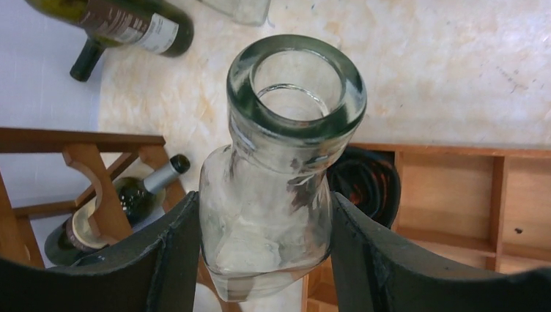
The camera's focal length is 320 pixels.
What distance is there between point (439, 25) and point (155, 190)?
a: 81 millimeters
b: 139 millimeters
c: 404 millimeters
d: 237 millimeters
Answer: c
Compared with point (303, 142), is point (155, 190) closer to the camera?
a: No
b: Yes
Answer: a
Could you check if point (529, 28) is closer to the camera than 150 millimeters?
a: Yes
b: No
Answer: b
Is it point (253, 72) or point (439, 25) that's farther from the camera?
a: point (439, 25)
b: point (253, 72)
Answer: a
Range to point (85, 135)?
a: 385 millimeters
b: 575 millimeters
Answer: a
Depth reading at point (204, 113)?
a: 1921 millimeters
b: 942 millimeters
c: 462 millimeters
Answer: c
